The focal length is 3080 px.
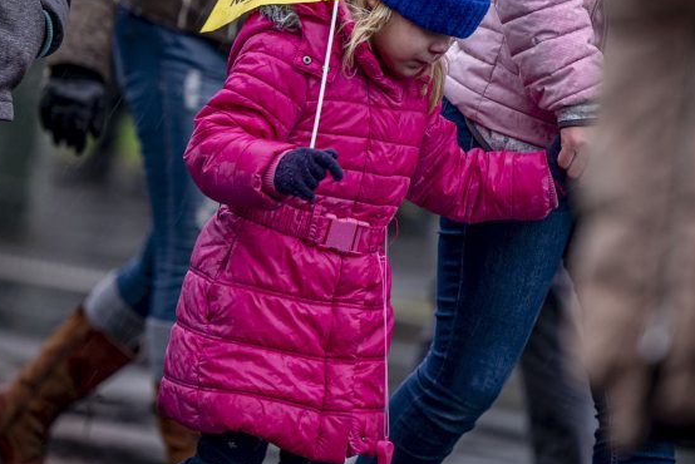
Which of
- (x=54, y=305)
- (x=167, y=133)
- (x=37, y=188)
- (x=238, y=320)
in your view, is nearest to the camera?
(x=238, y=320)

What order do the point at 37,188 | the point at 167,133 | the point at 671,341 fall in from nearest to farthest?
the point at 671,341 → the point at 167,133 → the point at 37,188

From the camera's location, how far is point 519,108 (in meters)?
7.09

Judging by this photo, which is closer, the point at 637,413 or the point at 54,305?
the point at 637,413

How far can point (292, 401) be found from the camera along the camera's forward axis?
623 cm

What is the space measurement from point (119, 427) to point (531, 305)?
17.2ft

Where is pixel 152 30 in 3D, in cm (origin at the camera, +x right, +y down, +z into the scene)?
(-54, -56, 855)

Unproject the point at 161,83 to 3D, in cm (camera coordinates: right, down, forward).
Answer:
(-51, -41, 843)

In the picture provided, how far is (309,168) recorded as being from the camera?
5769mm

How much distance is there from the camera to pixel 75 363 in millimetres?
8969

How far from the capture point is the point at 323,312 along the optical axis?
20.7ft

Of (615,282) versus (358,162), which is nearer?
(615,282)

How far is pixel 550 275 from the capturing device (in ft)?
23.2

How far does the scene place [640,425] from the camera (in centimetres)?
378

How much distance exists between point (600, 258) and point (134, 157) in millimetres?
61565

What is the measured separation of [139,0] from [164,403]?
240 cm

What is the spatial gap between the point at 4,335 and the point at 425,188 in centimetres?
977

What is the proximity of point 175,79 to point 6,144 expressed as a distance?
15.9 m

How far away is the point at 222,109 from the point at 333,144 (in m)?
0.29

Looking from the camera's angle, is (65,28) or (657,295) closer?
(657,295)

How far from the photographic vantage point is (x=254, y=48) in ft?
21.1

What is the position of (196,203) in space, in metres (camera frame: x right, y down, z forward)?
(-0.41, -0.08, 8.39)

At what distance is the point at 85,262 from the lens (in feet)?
83.2
